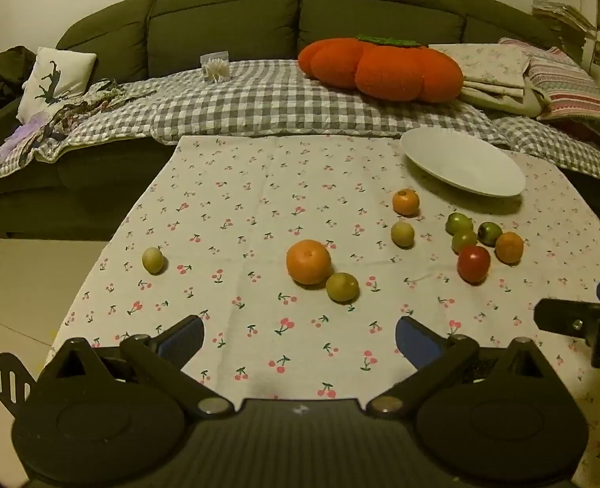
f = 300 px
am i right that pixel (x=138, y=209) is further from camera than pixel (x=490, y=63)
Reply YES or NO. NO
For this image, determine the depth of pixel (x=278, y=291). 276 millimeters
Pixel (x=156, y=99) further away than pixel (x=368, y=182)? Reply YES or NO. YES
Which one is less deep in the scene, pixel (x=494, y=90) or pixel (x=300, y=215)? Pixel (x=300, y=215)
